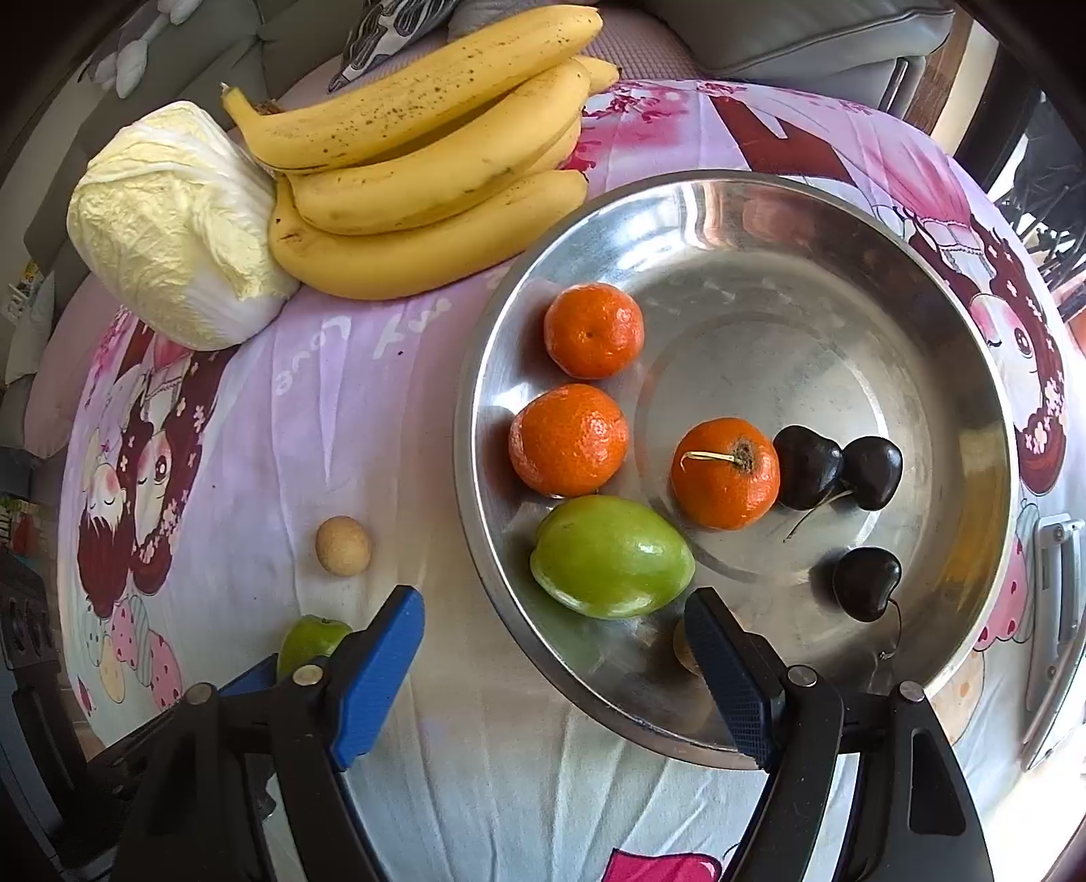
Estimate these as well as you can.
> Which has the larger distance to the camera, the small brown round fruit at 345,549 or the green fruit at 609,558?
the small brown round fruit
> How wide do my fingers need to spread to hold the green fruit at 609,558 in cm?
approx. 5.1 cm
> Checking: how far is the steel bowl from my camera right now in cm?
approx. 15.7 cm
